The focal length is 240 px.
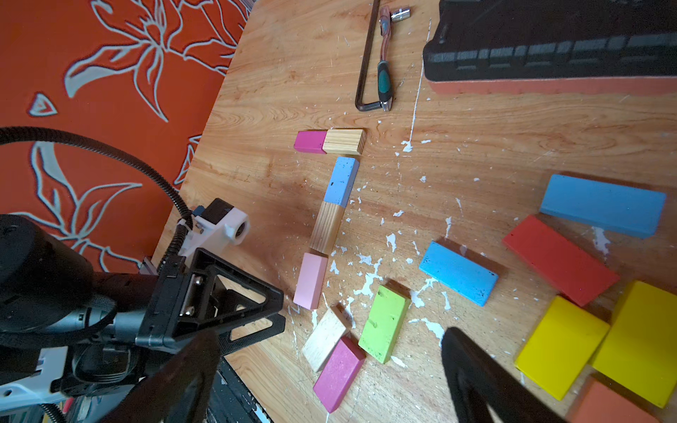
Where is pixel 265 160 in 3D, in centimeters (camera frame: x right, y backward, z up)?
(-12.2, -43.9, 7.9)

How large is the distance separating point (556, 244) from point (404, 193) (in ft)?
0.440

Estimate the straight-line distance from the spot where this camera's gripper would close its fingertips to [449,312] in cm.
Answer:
16.9

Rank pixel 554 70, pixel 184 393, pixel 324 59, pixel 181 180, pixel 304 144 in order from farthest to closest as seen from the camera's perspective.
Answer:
1. pixel 181 180
2. pixel 324 59
3. pixel 304 144
4. pixel 554 70
5. pixel 184 393

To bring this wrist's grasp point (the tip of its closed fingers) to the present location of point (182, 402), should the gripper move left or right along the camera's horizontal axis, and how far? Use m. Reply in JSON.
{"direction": "left", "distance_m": 0.051}

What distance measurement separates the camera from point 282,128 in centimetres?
43.5

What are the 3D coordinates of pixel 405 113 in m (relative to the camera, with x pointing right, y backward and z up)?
(0.094, -0.301, 0.111)

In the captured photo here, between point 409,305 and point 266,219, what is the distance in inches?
10.03

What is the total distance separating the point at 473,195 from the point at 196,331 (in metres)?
0.267

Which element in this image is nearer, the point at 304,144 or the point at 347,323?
the point at 347,323

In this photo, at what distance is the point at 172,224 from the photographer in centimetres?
58.5

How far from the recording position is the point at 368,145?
12.60 inches

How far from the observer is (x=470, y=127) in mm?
253

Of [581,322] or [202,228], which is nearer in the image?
[581,322]

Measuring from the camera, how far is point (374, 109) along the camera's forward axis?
0.328m

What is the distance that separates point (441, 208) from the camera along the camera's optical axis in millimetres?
247

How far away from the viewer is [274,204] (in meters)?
0.392

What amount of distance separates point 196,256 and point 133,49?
599 millimetres

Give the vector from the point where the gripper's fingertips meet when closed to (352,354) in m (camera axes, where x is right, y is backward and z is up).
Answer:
(0.021, -0.146, -0.089)

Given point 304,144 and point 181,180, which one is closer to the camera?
point 304,144

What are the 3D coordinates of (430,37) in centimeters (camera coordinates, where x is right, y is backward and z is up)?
(12.9, -30.9, 20.5)

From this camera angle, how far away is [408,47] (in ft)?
1.066

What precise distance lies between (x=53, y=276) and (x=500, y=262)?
0.347 m

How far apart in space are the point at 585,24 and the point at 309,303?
33.4cm

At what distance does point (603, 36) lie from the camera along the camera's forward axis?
16.2 centimetres

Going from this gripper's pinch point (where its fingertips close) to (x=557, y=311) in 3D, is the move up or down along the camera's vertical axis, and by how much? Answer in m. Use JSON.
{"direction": "down", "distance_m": 0.020}

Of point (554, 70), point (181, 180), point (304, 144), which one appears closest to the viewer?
point (554, 70)
